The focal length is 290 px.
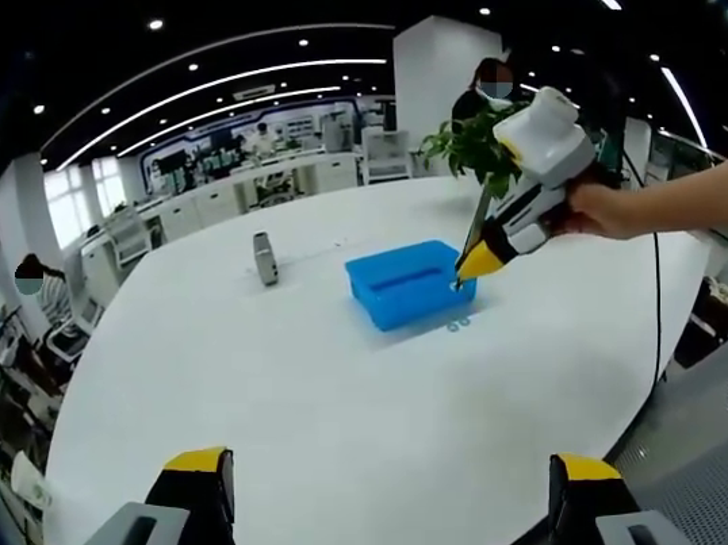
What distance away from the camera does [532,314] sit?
1.133 ft

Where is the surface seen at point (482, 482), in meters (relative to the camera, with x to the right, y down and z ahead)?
(0.093, 0.166, 0.169)

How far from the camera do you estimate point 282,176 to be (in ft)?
13.77

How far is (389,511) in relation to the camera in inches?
6.33

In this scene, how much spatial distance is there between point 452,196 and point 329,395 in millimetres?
814

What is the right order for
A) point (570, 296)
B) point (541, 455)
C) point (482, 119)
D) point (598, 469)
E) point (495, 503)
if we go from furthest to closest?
point (482, 119) → point (570, 296) → point (541, 455) → point (495, 503) → point (598, 469)

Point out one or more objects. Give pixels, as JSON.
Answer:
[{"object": "container", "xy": [391, 291]}]

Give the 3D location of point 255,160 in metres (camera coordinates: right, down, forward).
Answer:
(-1.922, -2.011, 4.502)

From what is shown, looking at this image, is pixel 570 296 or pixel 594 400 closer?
pixel 594 400

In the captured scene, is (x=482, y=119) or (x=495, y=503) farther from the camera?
(x=482, y=119)

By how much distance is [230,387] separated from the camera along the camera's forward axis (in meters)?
0.29

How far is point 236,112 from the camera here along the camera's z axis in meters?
4.58

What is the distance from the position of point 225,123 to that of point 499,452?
610.3 cm

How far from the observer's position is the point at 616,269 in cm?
43.2

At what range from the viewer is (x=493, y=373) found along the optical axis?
269 mm

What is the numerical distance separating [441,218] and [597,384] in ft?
1.83

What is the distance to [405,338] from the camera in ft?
1.10

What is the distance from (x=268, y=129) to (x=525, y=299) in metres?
5.71
